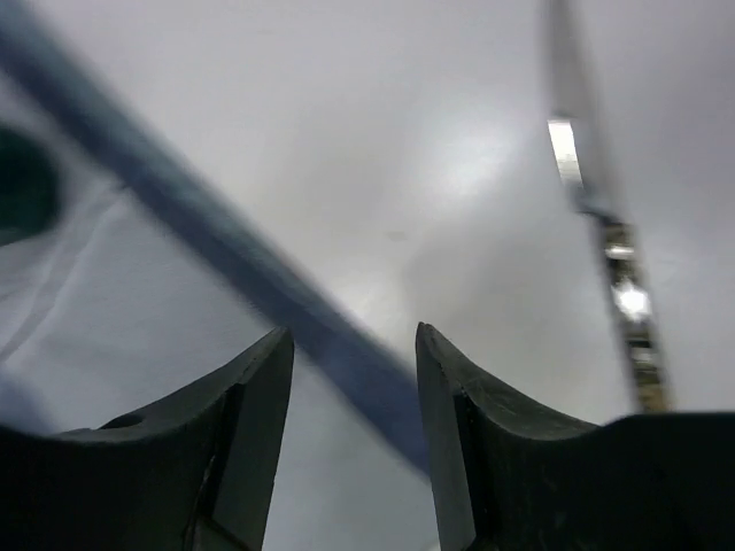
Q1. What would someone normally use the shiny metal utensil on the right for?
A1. Cutting food

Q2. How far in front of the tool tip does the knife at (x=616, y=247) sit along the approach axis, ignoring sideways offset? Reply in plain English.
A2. Approx. 0.063 m.

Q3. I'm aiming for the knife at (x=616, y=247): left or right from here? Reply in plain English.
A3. Right, no doubt.

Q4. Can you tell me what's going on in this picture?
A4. A blurry view past a dark gripper shows a knife on a pale, shiny surface, with a light grey area crossed by a blue-grey band and a dark green object at the left edge.

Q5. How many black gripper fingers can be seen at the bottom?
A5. Two

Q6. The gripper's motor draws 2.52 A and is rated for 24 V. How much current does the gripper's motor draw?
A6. 2.52 A

